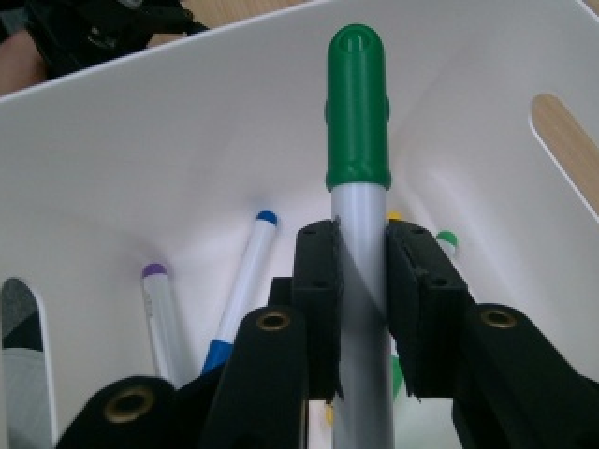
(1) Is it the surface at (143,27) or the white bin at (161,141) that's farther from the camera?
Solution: The surface at (143,27).
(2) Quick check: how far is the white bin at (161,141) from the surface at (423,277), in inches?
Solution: Straight line: 6.4 inches.
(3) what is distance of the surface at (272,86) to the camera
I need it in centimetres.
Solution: Depth: 19.6 centimetres.
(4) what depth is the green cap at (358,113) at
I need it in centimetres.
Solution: Depth: 9.8 centimetres.
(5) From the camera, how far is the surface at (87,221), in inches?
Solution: It's about 8.7 inches away.
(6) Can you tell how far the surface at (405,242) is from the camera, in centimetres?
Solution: About 8.9 centimetres from the camera.
